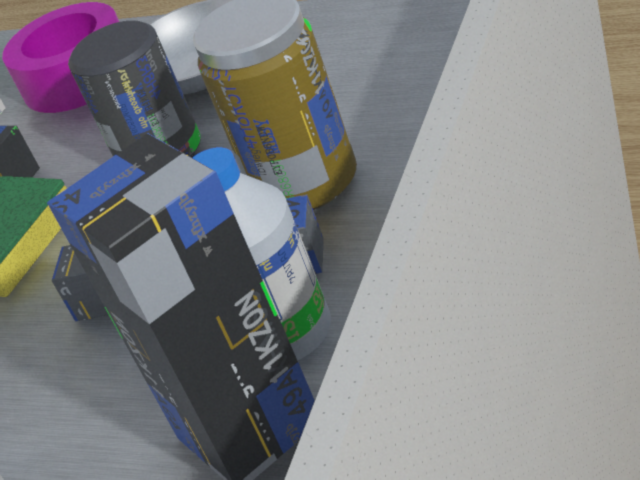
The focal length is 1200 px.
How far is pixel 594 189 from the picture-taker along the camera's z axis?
104.4 centimetres

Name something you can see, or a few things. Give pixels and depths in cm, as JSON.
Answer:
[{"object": "can", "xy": [132, 87], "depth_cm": 93.0}, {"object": "box", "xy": [189, 304], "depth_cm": 63.1}]

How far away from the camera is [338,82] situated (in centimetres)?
101.6

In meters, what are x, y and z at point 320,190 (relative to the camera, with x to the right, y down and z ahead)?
(0.000, -0.036, 0.877)

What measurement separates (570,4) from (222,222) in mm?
457

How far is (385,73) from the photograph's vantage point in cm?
100.5

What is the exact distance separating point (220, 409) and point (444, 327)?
0.133 metres

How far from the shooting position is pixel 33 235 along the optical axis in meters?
0.939

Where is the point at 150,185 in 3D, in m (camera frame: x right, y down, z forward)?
(-0.087, -0.028, 0.616)

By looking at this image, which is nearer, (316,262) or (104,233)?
(104,233)

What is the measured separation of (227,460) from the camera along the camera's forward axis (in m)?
0.690

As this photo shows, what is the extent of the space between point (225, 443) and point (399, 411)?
13.3cm

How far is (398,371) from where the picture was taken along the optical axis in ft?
1.946

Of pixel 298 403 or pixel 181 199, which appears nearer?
pixel 181 199

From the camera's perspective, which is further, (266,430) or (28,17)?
(28,17)

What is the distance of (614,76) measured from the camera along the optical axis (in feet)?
8.012

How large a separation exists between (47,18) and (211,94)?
1.267 feet

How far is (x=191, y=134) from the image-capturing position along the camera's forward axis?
98.5 cm
